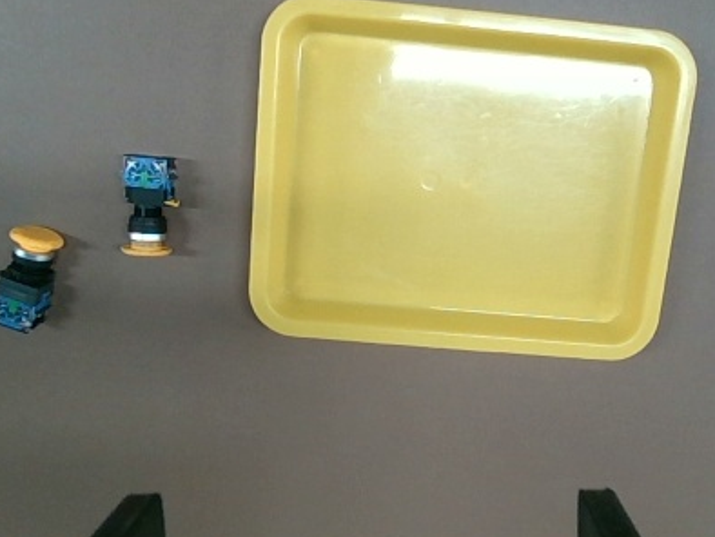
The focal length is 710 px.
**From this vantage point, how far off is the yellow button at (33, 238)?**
About 54.5 cm

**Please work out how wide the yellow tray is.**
About 33.2 cm

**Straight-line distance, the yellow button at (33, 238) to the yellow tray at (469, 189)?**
About 34.5 cm

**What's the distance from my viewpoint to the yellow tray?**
About 57.5 cm

